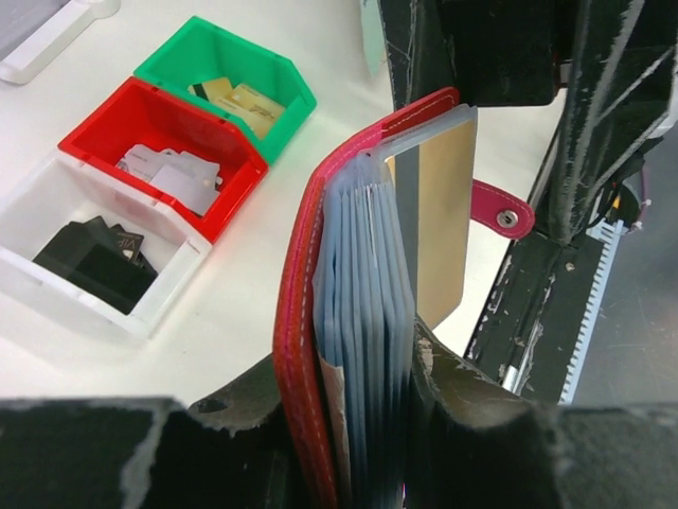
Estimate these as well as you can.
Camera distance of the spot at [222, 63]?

Approximately 61.9 cm.

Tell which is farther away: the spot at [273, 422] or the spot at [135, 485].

The spot at [273, 422].

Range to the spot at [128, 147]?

Approximately 57.2 cm.

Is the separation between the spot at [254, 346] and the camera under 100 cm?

Yes.

